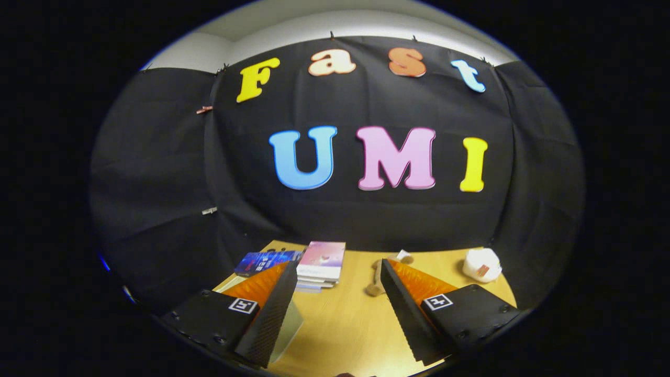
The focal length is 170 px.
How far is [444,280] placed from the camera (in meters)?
0.48

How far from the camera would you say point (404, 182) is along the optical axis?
28.26 inches

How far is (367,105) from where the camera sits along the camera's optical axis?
659 millimetres

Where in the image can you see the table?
[340, 324]

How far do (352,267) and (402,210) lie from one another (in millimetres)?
368

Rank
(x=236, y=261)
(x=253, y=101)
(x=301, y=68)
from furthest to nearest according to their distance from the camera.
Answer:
(x=236, y=261) → (x=253, y=101) → (x=301, y=68)

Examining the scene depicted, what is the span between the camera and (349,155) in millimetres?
729

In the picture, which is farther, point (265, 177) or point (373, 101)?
point (265, 177)

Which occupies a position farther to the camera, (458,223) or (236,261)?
(236,261)

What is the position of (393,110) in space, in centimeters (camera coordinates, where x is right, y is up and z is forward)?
(24.1, 42.7, 64.5)

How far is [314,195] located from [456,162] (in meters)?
0.70

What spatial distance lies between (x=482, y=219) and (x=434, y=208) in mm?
342

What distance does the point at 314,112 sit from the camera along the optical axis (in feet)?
2.31

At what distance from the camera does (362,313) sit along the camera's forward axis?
401 millimetres

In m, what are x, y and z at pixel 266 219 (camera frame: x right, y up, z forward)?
(-0.414, -0.157, 0.921)

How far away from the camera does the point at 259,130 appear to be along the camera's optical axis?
76.6 centimetres

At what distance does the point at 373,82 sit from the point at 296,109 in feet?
1.31

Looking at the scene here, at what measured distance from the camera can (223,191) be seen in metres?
0.88
